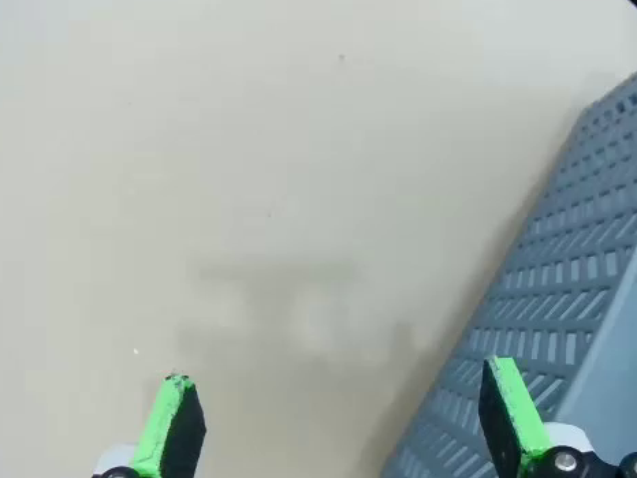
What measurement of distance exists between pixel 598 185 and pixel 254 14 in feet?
0.66

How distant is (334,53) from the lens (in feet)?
0.87

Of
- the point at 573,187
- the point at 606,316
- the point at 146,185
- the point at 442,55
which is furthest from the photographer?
the point at 442,55

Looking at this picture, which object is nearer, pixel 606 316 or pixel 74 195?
pixel 606 316

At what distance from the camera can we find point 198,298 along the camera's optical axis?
9.47 inches

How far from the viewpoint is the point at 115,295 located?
0.776 ft

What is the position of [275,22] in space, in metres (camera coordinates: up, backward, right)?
(0.123, -0.265, -0.026)

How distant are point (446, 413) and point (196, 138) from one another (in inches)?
7.20

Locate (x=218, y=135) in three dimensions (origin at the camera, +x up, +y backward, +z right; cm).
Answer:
(5.4, -25.3, -5.2)

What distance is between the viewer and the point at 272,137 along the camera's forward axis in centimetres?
25.5

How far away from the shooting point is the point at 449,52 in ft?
0.90

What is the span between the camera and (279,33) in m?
0.26

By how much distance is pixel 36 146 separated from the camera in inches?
9.53

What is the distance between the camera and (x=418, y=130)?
0.27 metres

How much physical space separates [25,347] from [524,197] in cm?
28.6

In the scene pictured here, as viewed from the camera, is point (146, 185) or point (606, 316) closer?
point (606, 316)

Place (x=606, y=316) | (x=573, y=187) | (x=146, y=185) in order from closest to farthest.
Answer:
1. (x=606, y=316)
2. (x=573, y=187)
3. (x=146, y=185)

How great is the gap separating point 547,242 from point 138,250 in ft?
0.65

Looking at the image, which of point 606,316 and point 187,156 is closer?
point 606,316

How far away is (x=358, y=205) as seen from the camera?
255mm

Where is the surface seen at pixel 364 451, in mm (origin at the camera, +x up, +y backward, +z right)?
(-108, -238, 22)

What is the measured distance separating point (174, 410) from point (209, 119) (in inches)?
6.88
